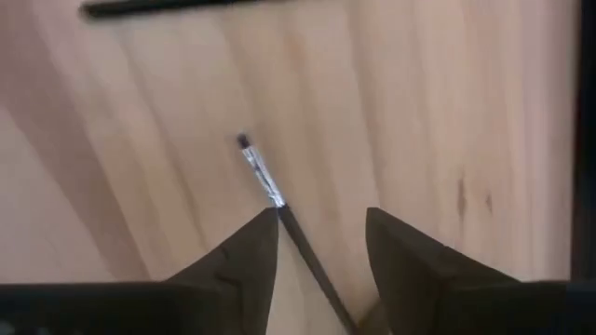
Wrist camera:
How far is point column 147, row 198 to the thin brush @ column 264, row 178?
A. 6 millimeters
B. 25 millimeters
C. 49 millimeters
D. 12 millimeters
C
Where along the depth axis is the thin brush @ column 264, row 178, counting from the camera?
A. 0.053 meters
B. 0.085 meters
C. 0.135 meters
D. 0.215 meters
C
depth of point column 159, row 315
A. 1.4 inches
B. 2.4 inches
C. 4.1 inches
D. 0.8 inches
A
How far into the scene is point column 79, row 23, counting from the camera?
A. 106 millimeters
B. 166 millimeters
A
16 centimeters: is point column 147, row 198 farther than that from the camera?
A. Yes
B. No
B
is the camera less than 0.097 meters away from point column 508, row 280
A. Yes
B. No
A
